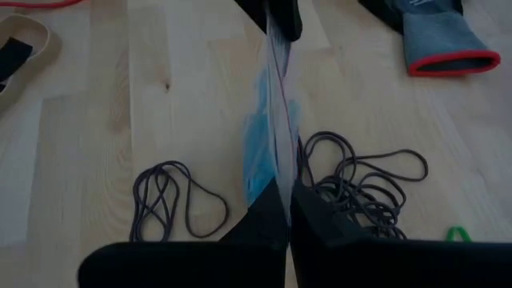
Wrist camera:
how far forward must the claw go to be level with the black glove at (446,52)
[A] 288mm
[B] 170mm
B
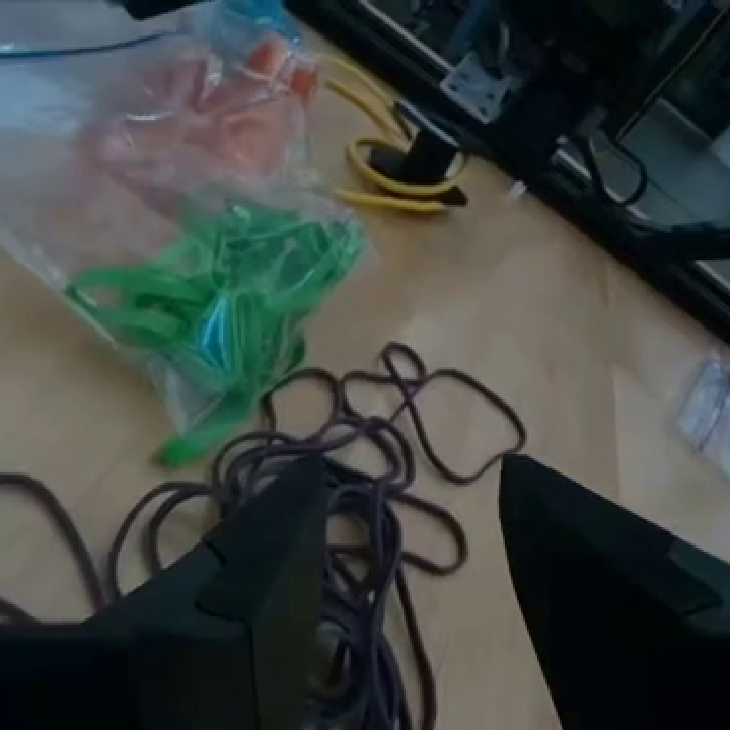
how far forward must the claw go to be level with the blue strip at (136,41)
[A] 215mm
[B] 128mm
A
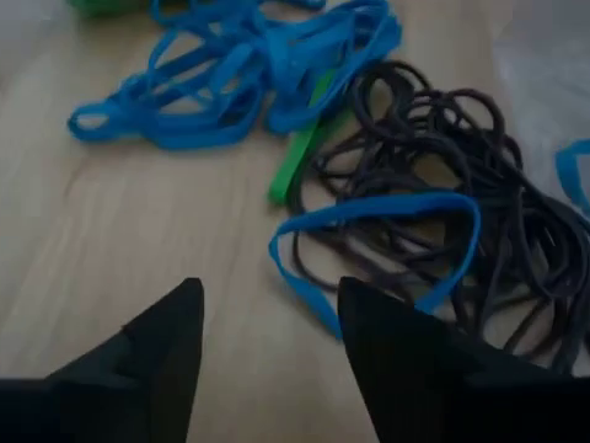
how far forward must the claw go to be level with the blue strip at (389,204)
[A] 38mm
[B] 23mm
A
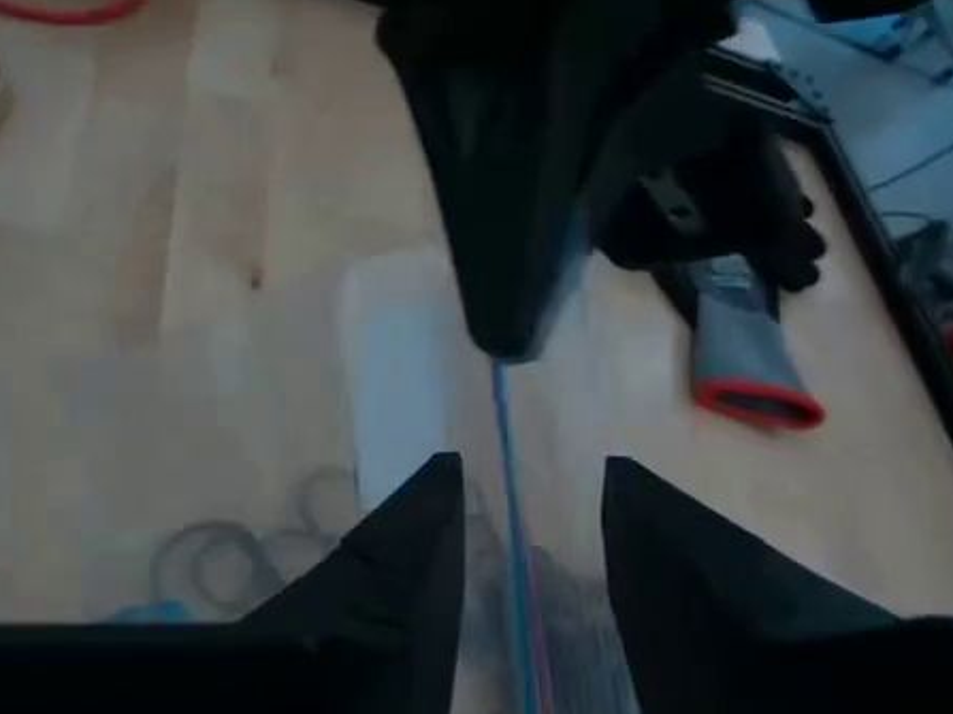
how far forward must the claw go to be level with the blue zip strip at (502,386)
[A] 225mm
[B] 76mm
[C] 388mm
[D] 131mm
A
